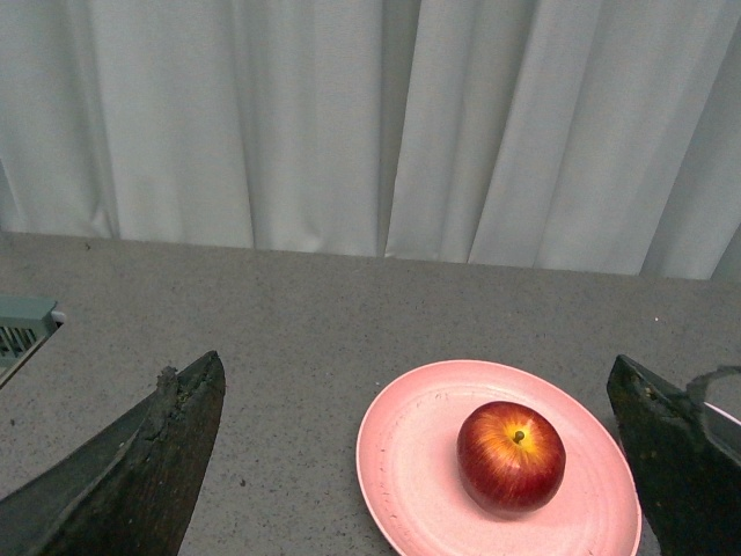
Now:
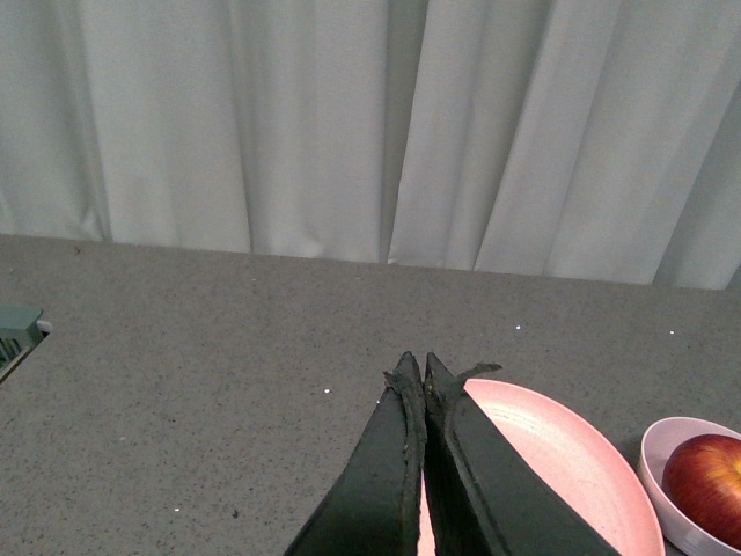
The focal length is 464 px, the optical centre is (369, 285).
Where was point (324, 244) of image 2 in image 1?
[324, 239]
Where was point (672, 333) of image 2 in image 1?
[657, 319]
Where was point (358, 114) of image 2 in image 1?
[355, 113]
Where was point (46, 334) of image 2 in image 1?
[60, 324]
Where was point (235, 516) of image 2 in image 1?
[243, 484]
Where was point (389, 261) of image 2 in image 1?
[386, 254]
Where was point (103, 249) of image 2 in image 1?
[112, 245]
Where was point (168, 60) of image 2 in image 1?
[175, 64]
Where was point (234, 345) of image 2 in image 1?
[239, 333]
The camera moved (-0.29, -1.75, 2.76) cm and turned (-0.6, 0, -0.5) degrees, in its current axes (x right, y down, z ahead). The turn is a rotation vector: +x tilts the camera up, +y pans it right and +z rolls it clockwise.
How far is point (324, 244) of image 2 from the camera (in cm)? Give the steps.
Same point in image 1: (324, 239)
Lens distortion: small
Without the rotation = (324, 239) rotated by (0.6, 0, 0.5) degrees = (324, 234)
Disparity in y = 234 - 244 = -10 px
Pixels from centre = 234 - 285 = -51 px
Depth = (focal length * move down - pixels from centre * move ahead) / disparity = (464 * (-1.75) - (-51) * 2.76) / (-10) = (-812 - (-140.76)) / (-10) = -671.24 / (-10) = 67.1 cm
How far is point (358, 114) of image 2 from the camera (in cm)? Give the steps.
Same point in image 1: (355, 113)
Lens distortion: small
Without the rotation = (355, 113) rotated by (0.6, 0, 0.5) degrees = (356, 107)
Disparity in y = 107 - 114 = -7 px, too small to triangulate
Estimated depth ≈ 54.9 cm
